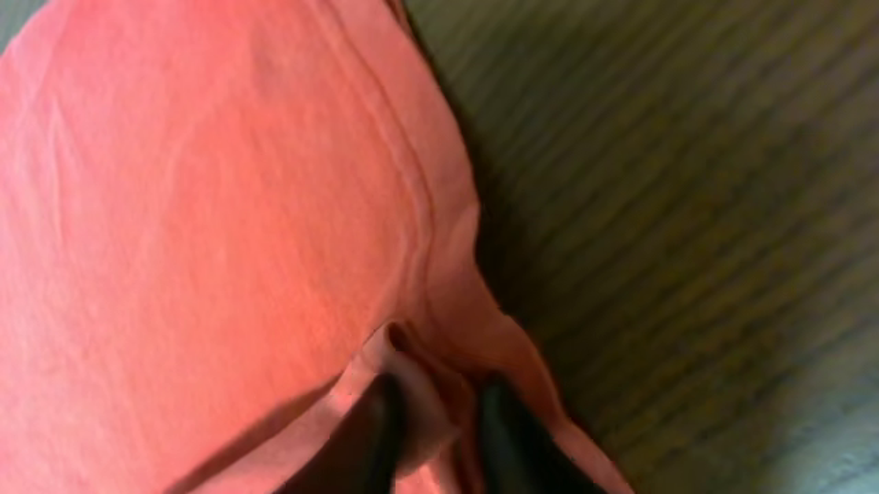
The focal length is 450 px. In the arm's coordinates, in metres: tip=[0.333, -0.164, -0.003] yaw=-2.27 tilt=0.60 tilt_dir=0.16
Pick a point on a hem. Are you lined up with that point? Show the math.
Hem: pixel (447, 247)
Where the gripper would land if lowered straight down: (436, 407)
Gap right in the image ≈ -0.002 m
Gap up in the image ≈ 0.034 m
Image right, in the arm's axes = (cos(yaw), sin(yaw)) = (cos(-2.27), sin(-2.27)) = (-0.644, -0.765)
Image up, in the arm's axes = (-sin(yaw), cos(yaw)) = (0.765, -0.644)
Move = gap right × image right + gap up × image up = -0.002 × (-0.644, -0.765) + 0.034 × (0.765, -0.644) = (0.027, -0.020) m
New position = tip + move = (0.333, -0.164) + (0.027, -0.020) = (0.360, -0.184) m
Length of the move = √(0.027² + (-0.020)²) = 0.034 m
Lined up (within 0.02 m)? 0.034 ≥ 0.02, so no
